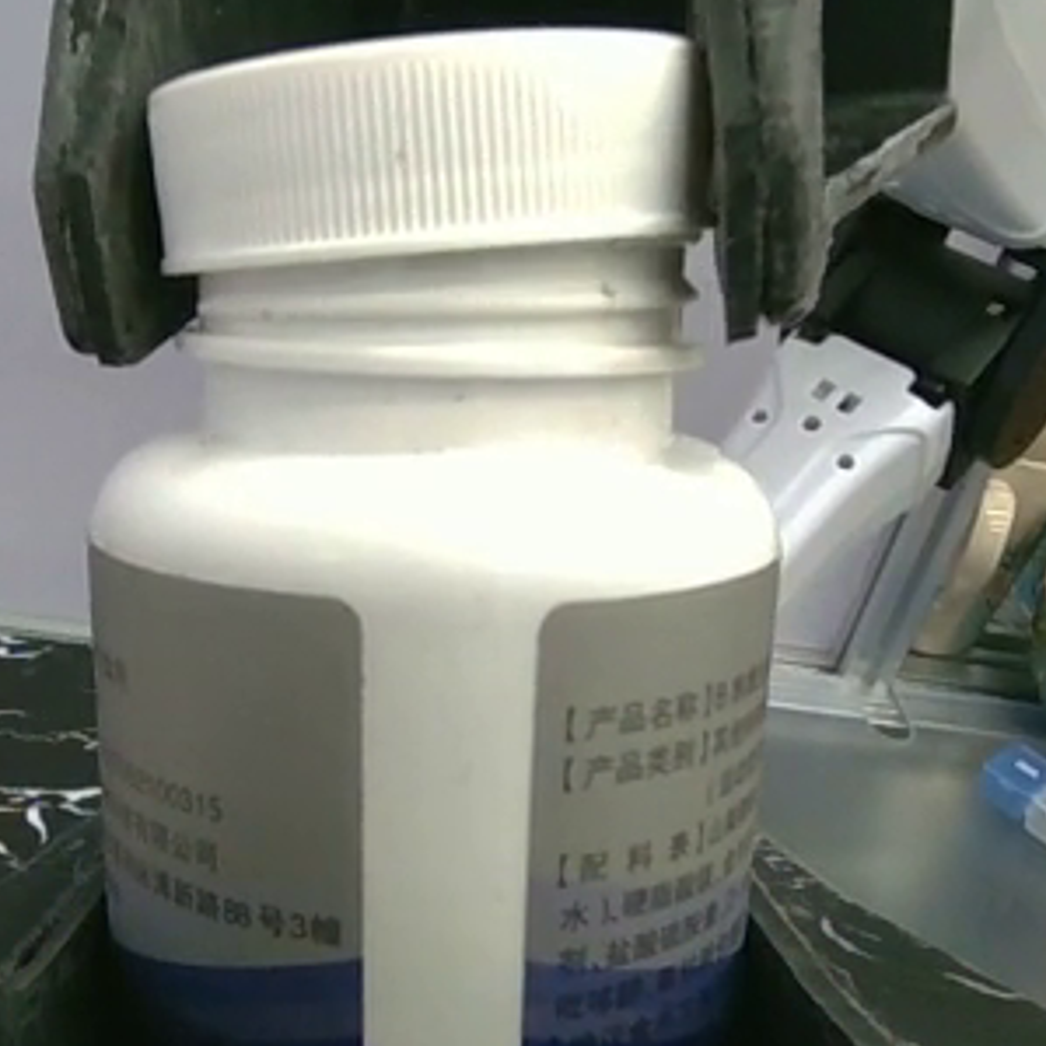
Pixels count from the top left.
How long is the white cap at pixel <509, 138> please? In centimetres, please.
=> 3.4 cm
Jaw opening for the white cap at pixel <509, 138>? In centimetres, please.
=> 1.2 cm
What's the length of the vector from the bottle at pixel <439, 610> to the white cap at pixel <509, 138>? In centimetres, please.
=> 2.7 cm
